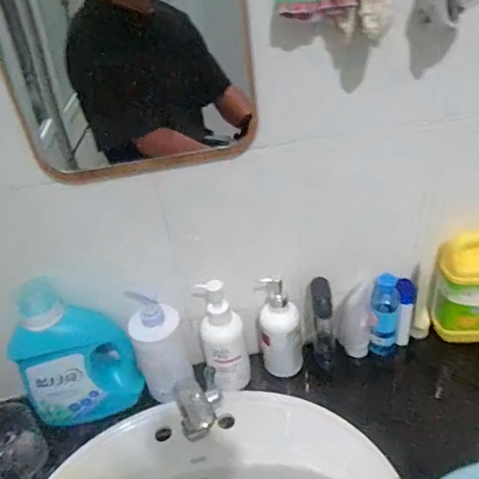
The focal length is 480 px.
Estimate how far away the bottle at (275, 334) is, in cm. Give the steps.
Opposite edges: (275, 278), (282, 378)
Real size: about 16.9 cm
Apparent size = sqrt((282 - 275)^2 + (378 - 278)^2) = 100 px
Depth = focal length * real size / apparent size = 480 * 16.9 / 100 = 81.1 cm
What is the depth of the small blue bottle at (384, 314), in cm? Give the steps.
Opposite edges: (385, 273), (383, 357)
Real size: about 14.4 cm
Apparent size = sqrt((385 - 383)^2 + (357 - 273)^2) = 84 px
Depth = focal length * real size / apparent size = 480 * 14.4 / 84 = 82.3 cm
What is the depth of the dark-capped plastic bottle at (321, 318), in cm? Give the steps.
Opposite edges: (320, 277), (325, 370)
Real size: about 16.0 cm
Apparent size = sqrt((325 - 320)^2 + (370 - 277)^2) = 93 px
Depth = focal length * real size / apparent size = 480 * 16.0 / 93 = 82.6 cm
